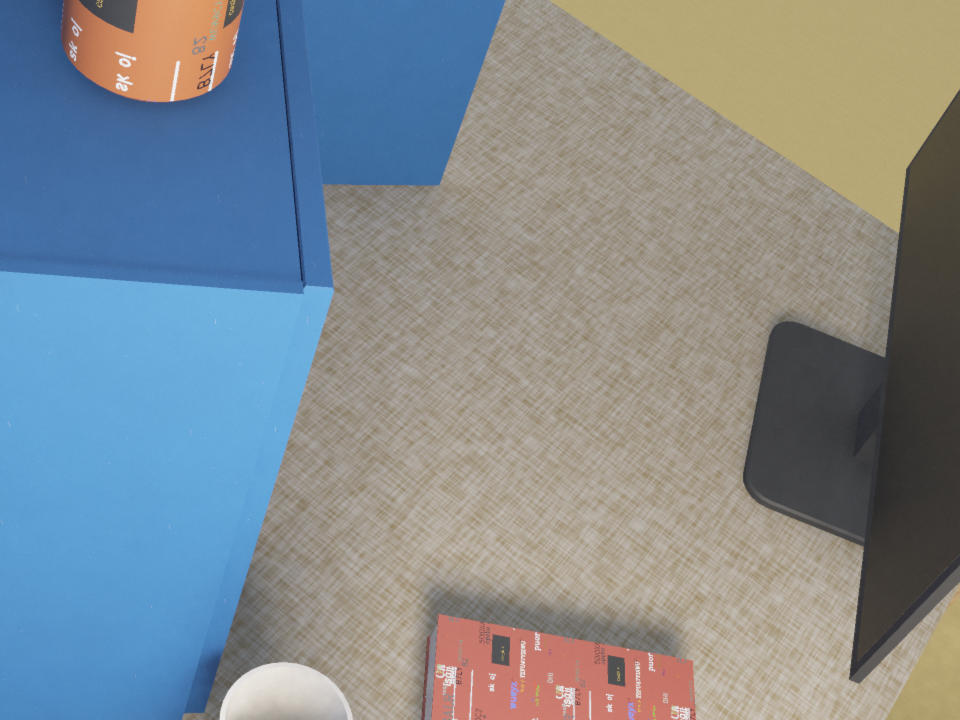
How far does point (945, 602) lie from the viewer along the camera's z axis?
1.25m

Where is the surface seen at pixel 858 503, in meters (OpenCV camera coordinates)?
(0.317, 0.120, 1.278)

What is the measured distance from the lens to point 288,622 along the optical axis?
1.07m

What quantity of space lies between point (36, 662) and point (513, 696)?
0.32 metres

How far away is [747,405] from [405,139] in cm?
37.8

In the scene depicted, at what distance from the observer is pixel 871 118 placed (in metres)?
2.95

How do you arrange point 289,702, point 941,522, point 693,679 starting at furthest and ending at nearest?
point 693,679, point 941,522, point 289,702

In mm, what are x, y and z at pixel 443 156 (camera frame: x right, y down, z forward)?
(-33, -182, 1363)

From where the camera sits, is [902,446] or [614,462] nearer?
[902,446]

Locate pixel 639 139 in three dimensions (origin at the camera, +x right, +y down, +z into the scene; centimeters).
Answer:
(15.9, -22.0, 152.0)

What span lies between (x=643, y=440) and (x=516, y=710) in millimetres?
308

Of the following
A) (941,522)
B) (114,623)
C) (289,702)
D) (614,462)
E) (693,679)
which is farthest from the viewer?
(614,462)

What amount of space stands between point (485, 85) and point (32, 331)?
891mm

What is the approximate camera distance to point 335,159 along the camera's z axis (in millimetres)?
1331

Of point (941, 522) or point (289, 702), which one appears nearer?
point (289, 702)

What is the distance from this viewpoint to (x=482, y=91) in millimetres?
1499

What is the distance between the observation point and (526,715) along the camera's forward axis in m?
1.04

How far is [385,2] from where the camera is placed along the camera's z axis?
120.5cm

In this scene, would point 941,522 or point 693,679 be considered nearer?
point 941,522

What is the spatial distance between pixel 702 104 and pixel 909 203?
267mm

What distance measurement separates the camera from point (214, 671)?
0.96 metres

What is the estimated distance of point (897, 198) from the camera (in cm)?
281.0

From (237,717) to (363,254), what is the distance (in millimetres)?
492
